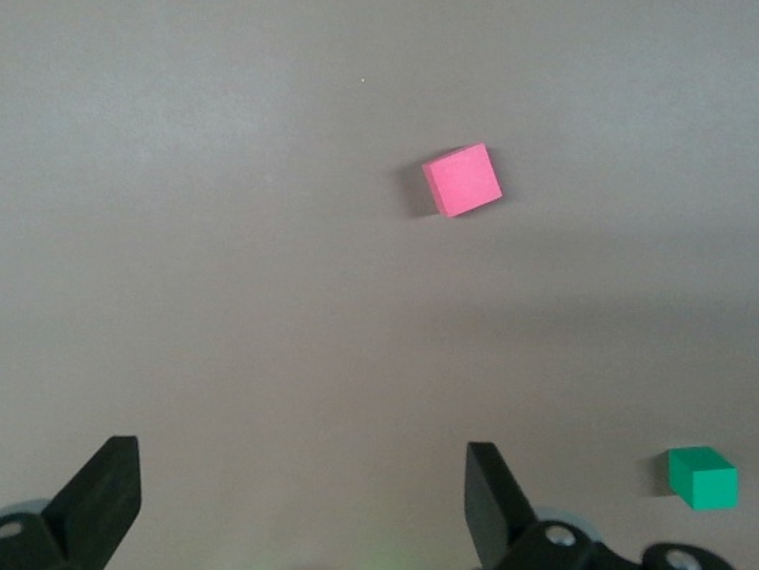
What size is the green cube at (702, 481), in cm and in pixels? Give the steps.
True size: about 7.2 cm
Edges: (702, 447), (702, 510)
Size in the image = 510 - 447 = 63 px
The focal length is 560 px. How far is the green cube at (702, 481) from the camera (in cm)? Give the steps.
Distance = focal length * true size / size in the image = 560 * 7.2 / 63 = 64.0 cm
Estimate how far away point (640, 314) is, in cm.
64.4
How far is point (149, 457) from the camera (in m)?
0.69
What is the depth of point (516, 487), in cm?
12.3
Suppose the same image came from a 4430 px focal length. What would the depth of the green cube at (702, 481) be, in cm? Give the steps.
Distance = focal length * true size / size in the image = 4430 * 7.2 / 63 = 506.3 cm
